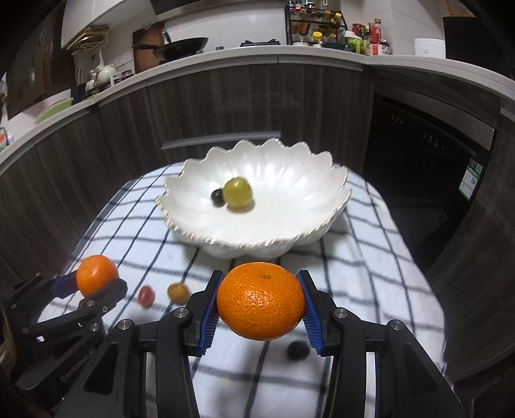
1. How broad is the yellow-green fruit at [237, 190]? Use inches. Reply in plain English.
The yellow-green fruit at [237, 190] is approximately 1.7 in in width.
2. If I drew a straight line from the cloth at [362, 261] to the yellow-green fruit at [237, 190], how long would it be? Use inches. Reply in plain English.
Measured in 3D, the distance from the cloth at [362, 261] to the yellow-green fruit at [237, 190] is 7.9 in.
